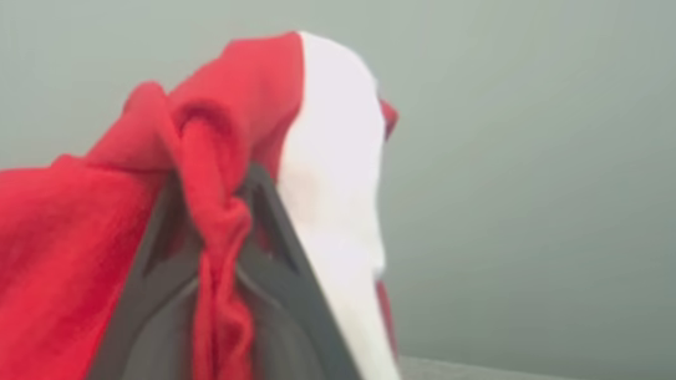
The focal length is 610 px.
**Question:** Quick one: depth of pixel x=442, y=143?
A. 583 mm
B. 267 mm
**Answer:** A

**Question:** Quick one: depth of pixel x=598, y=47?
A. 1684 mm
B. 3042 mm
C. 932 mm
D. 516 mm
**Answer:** D

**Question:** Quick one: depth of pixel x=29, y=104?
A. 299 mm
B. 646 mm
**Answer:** B

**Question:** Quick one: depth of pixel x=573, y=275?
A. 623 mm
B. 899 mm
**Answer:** A

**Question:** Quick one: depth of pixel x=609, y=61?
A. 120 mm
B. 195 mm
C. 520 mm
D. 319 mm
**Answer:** C

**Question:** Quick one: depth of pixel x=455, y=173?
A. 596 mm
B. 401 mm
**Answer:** A

